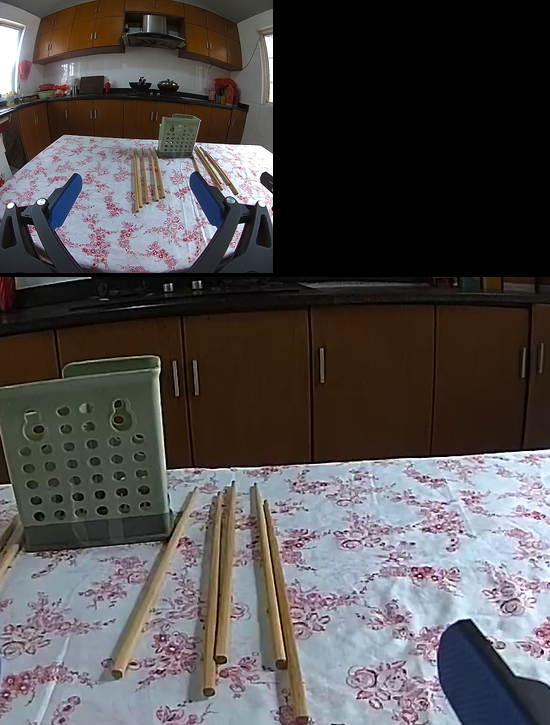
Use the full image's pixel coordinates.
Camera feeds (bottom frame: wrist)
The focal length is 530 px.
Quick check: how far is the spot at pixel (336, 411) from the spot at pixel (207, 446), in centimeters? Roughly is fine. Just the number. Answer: 41
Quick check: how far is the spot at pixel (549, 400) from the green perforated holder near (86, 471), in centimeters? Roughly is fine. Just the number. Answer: 177
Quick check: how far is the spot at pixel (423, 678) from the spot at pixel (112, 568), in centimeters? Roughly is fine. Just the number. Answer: 24
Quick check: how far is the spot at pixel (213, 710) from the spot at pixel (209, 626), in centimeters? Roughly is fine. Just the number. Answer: 7
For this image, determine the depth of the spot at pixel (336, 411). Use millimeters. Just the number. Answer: 1616
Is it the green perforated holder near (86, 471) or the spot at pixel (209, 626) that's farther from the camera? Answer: green perforated holder near (86, 471)
